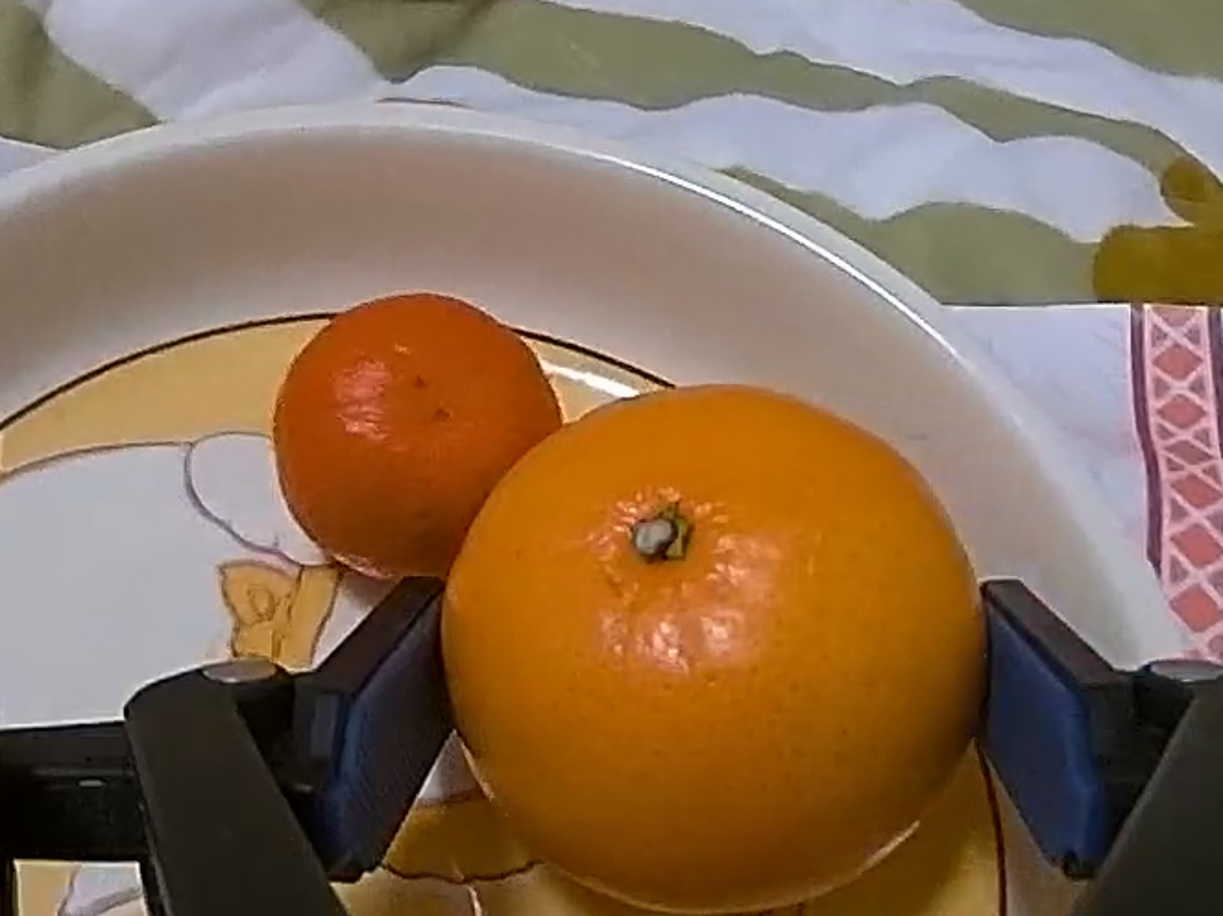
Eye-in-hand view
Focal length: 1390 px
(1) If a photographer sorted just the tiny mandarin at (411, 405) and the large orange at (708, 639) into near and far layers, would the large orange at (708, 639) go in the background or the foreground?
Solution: the foreground
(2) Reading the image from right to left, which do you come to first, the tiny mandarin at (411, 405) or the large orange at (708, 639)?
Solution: the large orange
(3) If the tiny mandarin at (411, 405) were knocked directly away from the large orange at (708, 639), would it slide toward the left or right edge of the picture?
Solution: left
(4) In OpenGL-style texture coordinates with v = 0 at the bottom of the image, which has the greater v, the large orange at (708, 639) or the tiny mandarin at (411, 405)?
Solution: the tiny mandarin
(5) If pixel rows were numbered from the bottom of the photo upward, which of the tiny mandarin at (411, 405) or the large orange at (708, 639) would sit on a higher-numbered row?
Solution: the tiny mandarin
